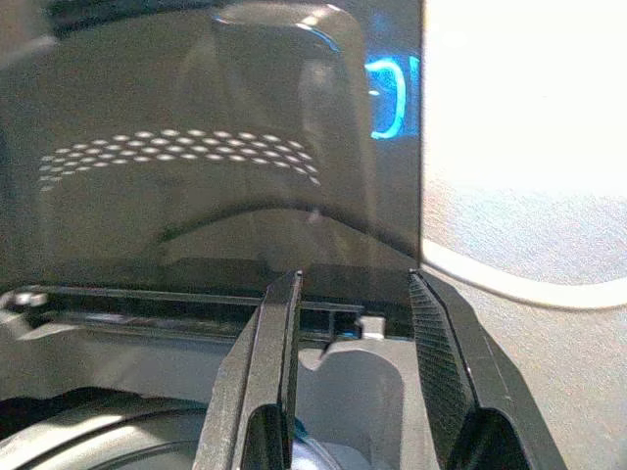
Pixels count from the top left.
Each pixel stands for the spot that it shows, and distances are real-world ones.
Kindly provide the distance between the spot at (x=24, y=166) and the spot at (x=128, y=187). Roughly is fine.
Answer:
10 centimeters.
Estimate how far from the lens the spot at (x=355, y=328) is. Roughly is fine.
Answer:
26 centimeters.
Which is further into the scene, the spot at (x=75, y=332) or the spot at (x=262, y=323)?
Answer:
The spot at (x=75, y=332).
